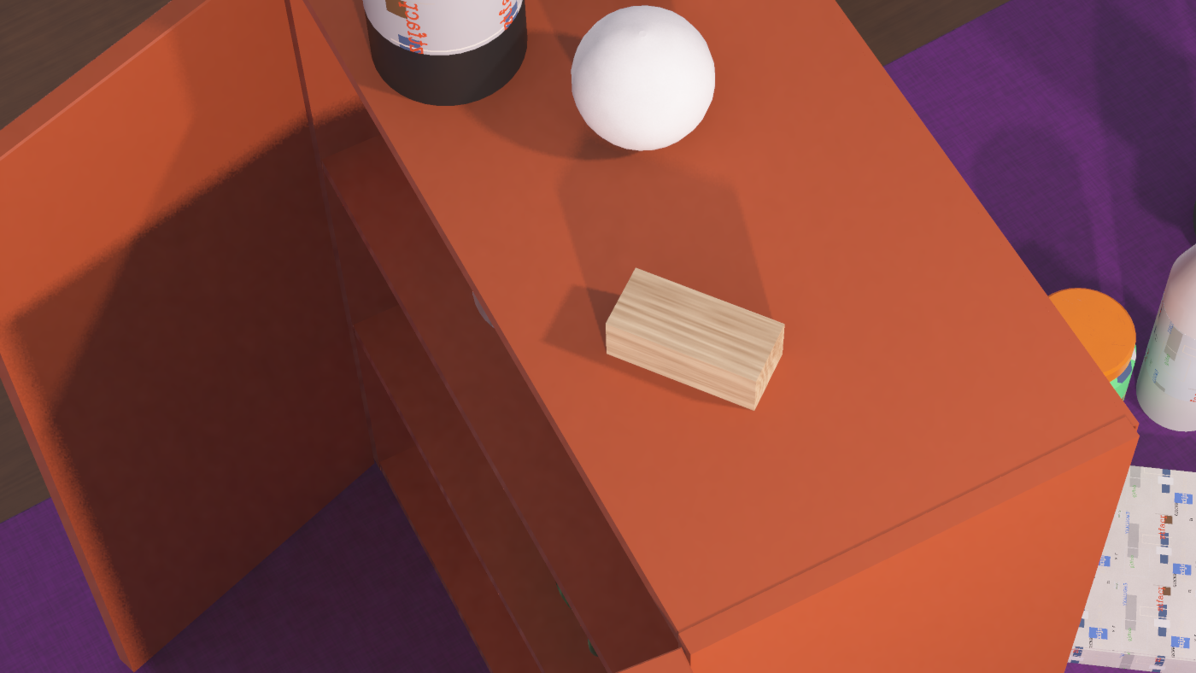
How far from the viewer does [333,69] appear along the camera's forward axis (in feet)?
4.613

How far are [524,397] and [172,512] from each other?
318 millimetres

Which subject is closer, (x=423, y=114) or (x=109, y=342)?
(x=423, y=114)

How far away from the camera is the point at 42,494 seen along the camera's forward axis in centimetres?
254.7

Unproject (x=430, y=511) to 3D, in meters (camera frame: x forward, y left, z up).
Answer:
(1.746, 0.110, -0.115)

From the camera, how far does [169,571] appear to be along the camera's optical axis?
1649mm

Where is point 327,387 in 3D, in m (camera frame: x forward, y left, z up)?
(1.654, 0.168, -0.032)

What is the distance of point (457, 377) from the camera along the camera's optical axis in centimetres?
139.1

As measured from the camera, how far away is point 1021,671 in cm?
134.7

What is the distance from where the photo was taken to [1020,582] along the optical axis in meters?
1.240

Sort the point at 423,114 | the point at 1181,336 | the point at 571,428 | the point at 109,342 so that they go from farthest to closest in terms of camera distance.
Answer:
1. the point at 1181,336
2. the point at 109,342
3. the point at 423,114
4. the point at 571,428

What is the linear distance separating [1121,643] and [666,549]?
620 millimetres

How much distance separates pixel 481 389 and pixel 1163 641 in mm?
532

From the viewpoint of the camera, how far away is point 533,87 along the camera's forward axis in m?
1.269

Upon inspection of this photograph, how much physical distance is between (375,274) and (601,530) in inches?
12.05

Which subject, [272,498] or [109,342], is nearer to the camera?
[109,342]

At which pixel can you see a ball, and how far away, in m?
(642, 78), 1.196 m

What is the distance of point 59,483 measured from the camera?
1482 millimetres
